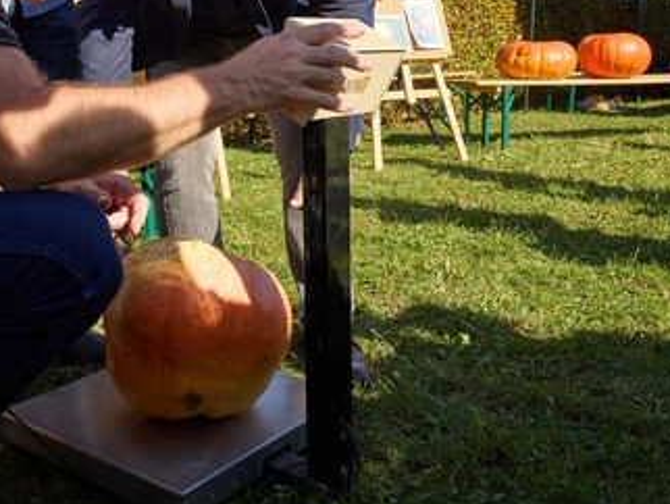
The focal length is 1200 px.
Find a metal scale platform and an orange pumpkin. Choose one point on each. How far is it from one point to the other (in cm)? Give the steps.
Metal scale platform: pixel (157, 444), depth ≈ 186.1 cm
Orange pumpkin: pixel (194, 330), depth ≈ 184.7 cm
Gap in the image plane ≈ 18.9 cm
Depth gap = 186.1 - 184.7 = 1.4 cm
Distance = sqrt(gap in the image plane^2 + depth gap^2) = sqrt(18.9^2 + 1.4^2) = 19.0 cm
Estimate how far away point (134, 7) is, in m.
2.606
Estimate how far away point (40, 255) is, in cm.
157.6
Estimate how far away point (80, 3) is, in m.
2.600
